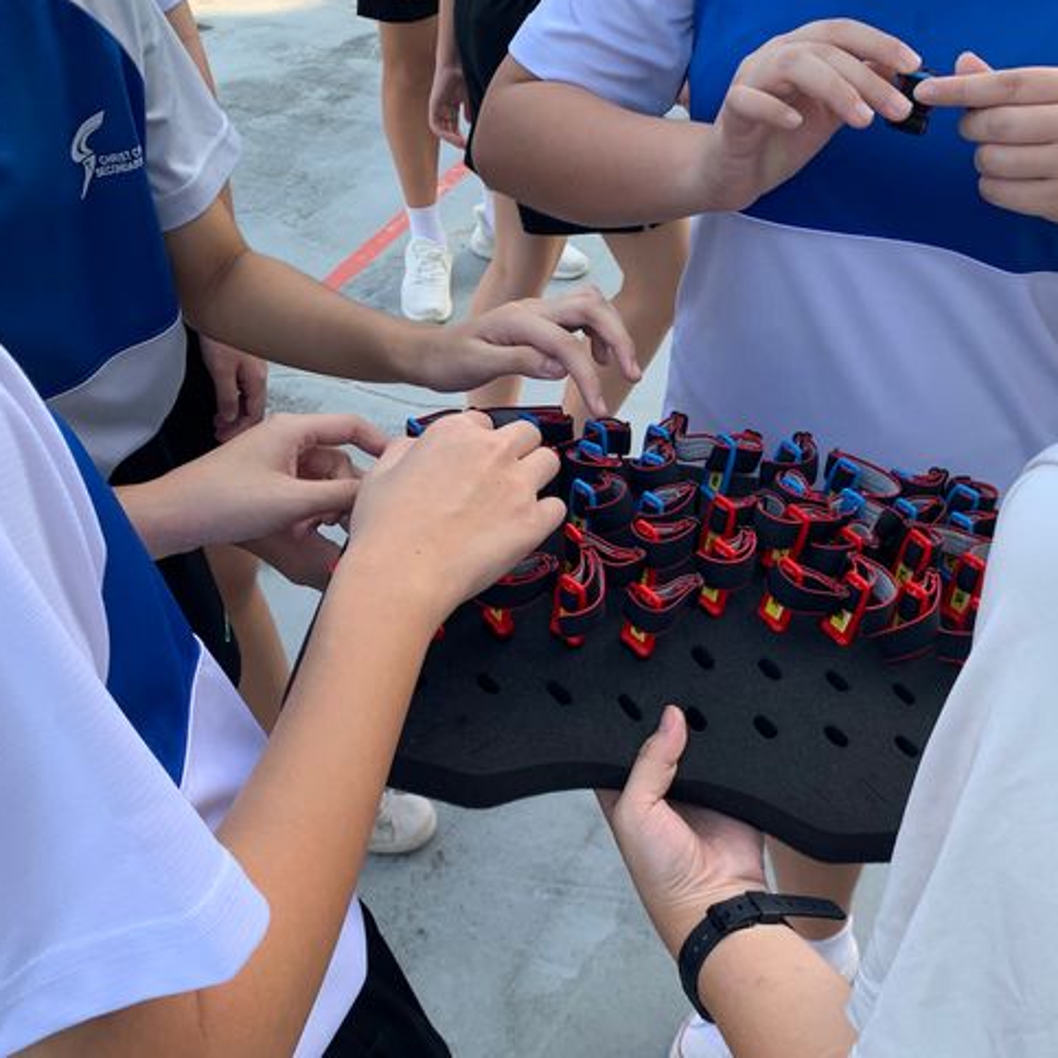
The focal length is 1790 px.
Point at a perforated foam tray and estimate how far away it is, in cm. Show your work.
Pixel: (732, 697)
Edges: (412, 706), (925, 741)
Span in the image = √((925 - 412)² + (741 - 706)²) = 514 px
True span ≈ 27.7 cm
Depth = focal length × true span / span in the image = 1790 × 27.7 / 514 = 96.5 cm
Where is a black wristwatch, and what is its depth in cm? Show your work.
Pixel: (741, 921)
Edges: (680, 964), (824, 899)
Span in the image = √((824 - 680)² + (964 - 899)²) = 158 px
True span ≈ 8.1 cm
Depth = focal length × true span / span in the image = 1790 × 8.1 / 158 = 91.8 cm
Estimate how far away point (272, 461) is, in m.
1.007
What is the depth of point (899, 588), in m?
1.006
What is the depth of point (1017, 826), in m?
0.668
